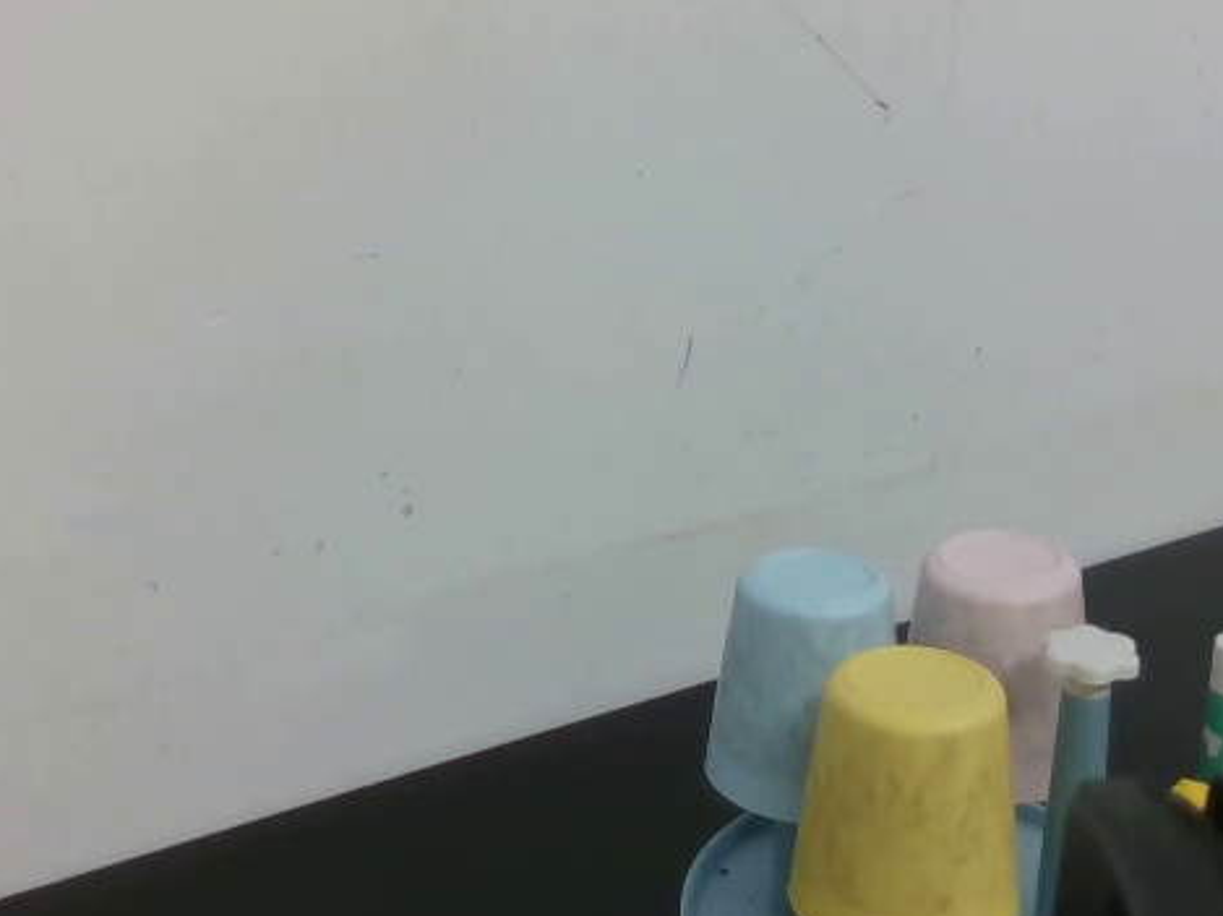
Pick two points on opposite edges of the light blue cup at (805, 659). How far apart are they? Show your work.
Real span ~ 10.1 cm
Opposite edges: (774, 817), (827, 551)
Span in pixels = sqrt((827 - 774)**2 + (817 - 551)**2) = 271 px
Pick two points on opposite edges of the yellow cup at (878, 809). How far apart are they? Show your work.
Real span ~ 6.1 cm
Opposite edges: (804, 809), (1013, 809)
Span in pixels = 1013 - 804 = 209 px
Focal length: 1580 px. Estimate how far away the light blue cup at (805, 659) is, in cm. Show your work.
Distance from the camera = focal length * real span / span in pixels = 1580 * 10.1 / 271 = 58.9 cm
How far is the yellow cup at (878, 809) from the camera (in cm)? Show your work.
Distance from the camera = focal length * real span / span in pixels = 1580 * 6.1 / 209 = 46.1 cm
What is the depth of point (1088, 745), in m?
0.532
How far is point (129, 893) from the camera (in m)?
0.655
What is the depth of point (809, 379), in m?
0.779
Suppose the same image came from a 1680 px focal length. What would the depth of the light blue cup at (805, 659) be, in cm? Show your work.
Distance from the camera = focal length * real span / span in pixels = 1680 * 10.1 / 271 = 62.6 cm
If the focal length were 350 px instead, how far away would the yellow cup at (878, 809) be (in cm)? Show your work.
Distance from the camera = focal length * real span / span in pixels = 350 * 6.1 / 209 = 10.2 cm
